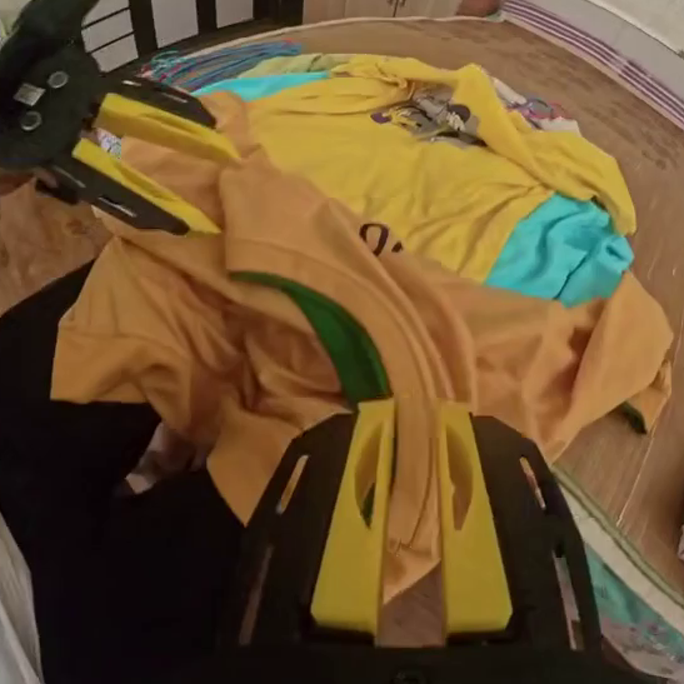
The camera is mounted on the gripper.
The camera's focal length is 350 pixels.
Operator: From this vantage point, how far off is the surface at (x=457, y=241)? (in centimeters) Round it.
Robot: 33 cm
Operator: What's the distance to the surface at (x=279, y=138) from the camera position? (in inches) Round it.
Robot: 15 in
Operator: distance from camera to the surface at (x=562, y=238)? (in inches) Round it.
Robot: 15 in
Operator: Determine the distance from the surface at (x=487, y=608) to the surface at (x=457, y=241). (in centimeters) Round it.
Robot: 33 cm
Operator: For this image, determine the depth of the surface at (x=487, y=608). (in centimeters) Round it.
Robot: 5 cm
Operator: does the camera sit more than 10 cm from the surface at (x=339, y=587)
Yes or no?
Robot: No
